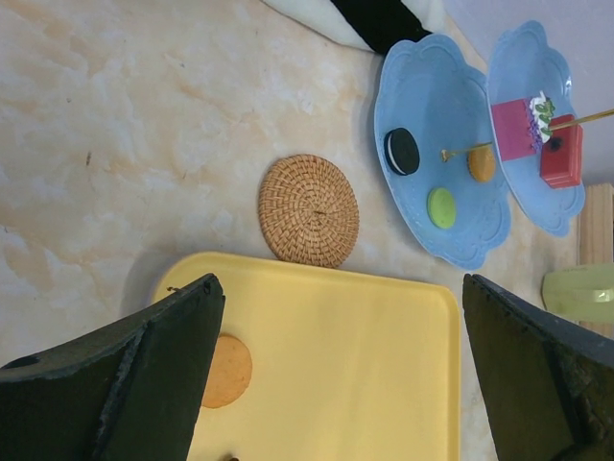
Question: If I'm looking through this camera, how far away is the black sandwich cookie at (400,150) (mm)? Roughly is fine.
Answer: 397

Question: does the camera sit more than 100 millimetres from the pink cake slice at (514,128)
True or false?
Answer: true

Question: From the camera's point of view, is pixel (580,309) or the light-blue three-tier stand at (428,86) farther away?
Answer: pixel (580,309)

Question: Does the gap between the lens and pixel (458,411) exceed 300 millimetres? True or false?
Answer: true

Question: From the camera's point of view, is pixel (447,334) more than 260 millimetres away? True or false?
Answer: true

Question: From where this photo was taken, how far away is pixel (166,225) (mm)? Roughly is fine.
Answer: 271

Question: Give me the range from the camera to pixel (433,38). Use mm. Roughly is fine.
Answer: 439

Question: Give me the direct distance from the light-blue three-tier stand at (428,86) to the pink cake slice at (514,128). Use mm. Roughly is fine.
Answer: 161

